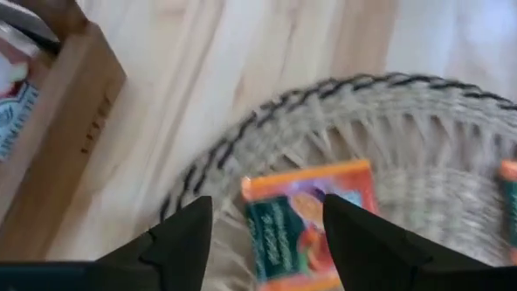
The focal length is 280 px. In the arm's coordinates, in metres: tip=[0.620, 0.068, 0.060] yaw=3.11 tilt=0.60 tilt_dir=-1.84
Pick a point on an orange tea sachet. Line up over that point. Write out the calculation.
Orange tea sachet: pixel (306, 229)
Where the gripper would land: (249, 214)
Error right in the picture ≈ 0.031 m
Error up in the picture ≈ -0.008 m
Picture right, in the arm's axes = (cos(yaw), sin(yaw)) = (cos(3.11), sin(3.11)) = (-1.000, 0.032)
Picture up, in the arm's axes = (-sin(yaw), cos(yaw)) = (-0.032, -1.000)
Move = error right × picture right + error up × picture up = 0.031 × (-1.000, 0.032) + (-0.008) × (-0.032, -1.000) = (-0.031, 0.009) m
Goal = tip + move = (0.620, 0.068) + (-0.031, 0.009) = (0.589, 0.077) m
Distance to move = √((-0.031)² + 0.009²) = 0.032 m
Lined up to begin with (within 0.02 m)? 0.032 ≥ 0.02, so no
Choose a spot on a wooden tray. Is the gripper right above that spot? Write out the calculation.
Wooden tray: pixel (45, 153)
Where the gripper would land: (249, 214)
Error right in the picture ≈ -0.091 m
Error up in the picture ≈ 0.023 m
Picture right, in the arm's axes = (cos(yaw), sin(yaw)) = (cos(3.11), sin(3.11)) = (-1.000, 0.032)
Picture up, in the arm's axes = (-sin(yaw), cos(yaw)) = (-0.032, -1.000)
Move = error right × picture right + error up × picture up = -0.091 × (-1.000, 0.032) + 0.023 × (-0.032, -1.000) = (0.090, -0.026) m
Goal = tip + move = (0.620, 0.068) + (0.090, -0.026) = (0.710, 0.042) m
Distance to move = √(0.090² + (-0.026)²) = 0.094 m
Lined up (within 0.02 m)? 0.094 ≥ 0.02, so no
